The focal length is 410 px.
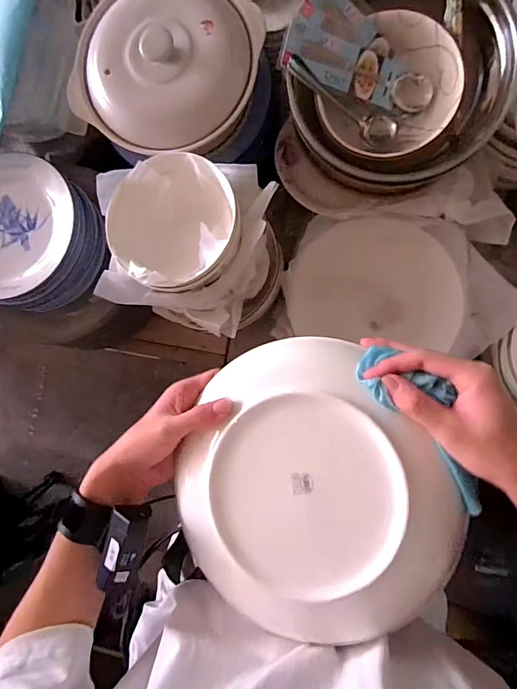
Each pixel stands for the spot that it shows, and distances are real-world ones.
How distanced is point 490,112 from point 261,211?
0.302 m

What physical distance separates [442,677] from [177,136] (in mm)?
630

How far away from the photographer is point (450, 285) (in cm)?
59.5

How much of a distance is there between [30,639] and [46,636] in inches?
0.48

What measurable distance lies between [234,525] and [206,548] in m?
0.038

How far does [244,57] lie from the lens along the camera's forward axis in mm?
506

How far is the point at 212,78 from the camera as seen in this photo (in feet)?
1.687

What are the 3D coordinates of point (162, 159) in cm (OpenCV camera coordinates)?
(-11.1, -21.6, 47.9)

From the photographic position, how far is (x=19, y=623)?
361 mm

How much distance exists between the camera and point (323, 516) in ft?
1.076

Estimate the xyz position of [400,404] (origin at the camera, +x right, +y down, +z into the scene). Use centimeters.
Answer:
(10.6, 4.5, 30.8)

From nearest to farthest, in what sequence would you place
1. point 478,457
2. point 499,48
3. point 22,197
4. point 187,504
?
1. point 478,457
2. point 187,504
3. point 499,48
4. point 22,197

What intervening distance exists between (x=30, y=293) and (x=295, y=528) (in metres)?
0.447

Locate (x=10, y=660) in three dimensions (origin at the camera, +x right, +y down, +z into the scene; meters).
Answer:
(-0.204, 0.260, 0.344)

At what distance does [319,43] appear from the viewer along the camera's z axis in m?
0.492

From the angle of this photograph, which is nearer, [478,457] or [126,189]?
[478,457]

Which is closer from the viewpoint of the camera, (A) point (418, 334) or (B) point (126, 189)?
(B) point (126, 189)

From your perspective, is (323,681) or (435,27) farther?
(435,27)

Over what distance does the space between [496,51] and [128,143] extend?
46.8cm

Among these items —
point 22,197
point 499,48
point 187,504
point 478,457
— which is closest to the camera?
point 478,457

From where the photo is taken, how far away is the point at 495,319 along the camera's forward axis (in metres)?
0.565

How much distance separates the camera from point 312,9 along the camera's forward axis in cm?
48.3

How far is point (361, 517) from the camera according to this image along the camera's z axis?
1.039 feet
